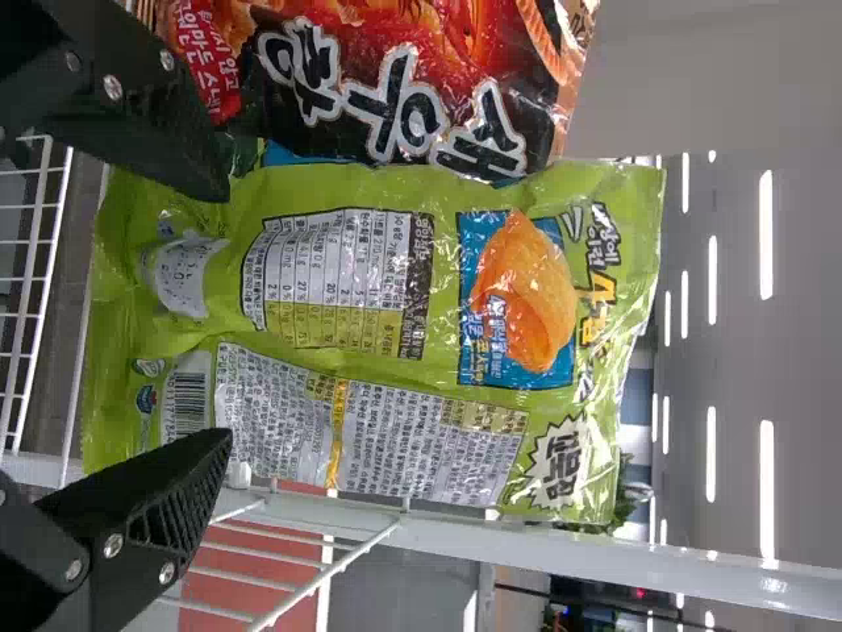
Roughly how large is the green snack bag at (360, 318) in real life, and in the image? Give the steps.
True span: about 22.8 cm
Edges: (94, 292), (632, 346)
Apparent span = sqrt((632 - 94)^2 + (346 - 292)^2) = 541 px
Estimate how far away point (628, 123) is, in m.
1.714
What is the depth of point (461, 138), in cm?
22.3
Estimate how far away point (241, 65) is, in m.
0.218
